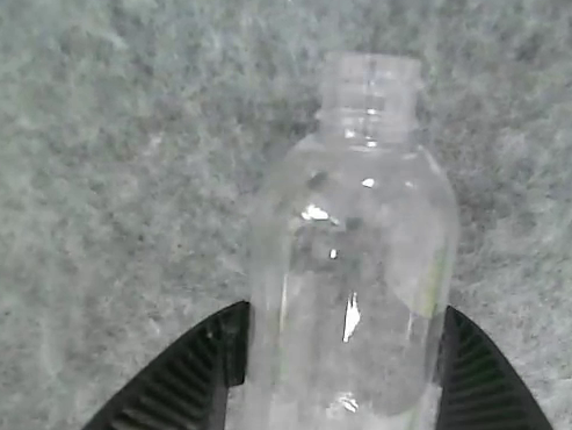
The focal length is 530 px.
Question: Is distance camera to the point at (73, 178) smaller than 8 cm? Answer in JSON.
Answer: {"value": false}

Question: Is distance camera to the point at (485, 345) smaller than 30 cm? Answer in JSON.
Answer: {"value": true}

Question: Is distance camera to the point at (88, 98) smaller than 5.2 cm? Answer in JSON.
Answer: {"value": false}

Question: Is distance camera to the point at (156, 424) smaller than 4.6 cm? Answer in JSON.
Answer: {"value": false}

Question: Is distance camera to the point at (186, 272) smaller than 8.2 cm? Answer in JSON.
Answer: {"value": false}

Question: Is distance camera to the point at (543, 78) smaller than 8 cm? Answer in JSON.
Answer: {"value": false}

